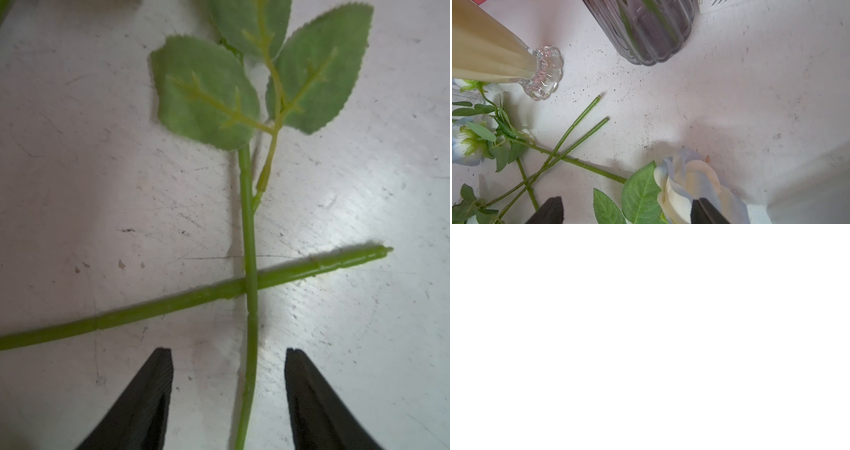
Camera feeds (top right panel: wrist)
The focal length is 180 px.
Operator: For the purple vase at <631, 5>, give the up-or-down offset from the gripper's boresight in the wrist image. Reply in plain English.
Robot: Jog 0.093 meters up.
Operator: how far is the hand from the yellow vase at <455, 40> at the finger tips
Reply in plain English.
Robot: Close to 0.234 meters.
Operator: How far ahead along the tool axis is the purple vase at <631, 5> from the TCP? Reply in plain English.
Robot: It's 0.110 meters.
